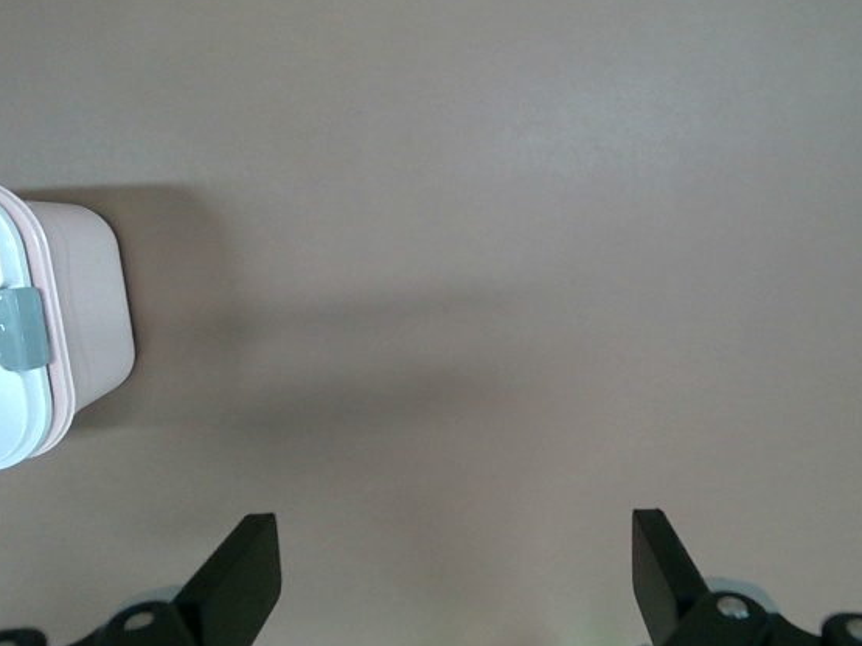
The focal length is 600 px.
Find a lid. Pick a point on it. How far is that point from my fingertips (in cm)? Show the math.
Where the fingertips would meet: pixel (456, 522), depth ≈ 16.4 cm
Lid: pixel (24, 402), depth ≈ 48.0 cm
Forward = object depth - fingertip depth = 48.0 - 16.4 = 31.6 cm
Right of the fingertips ≈ -37.1 cm
Down from the fingertips ≈ 2.0 cm
Distance = sqrt(forward^2 + right^2 + down^2) = sqrt(31.6^2 + (-37.1)^2 + 2.0^2) = 48.8 cm
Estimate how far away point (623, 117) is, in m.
0.577
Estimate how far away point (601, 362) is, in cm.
61.8
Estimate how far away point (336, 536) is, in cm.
66.1
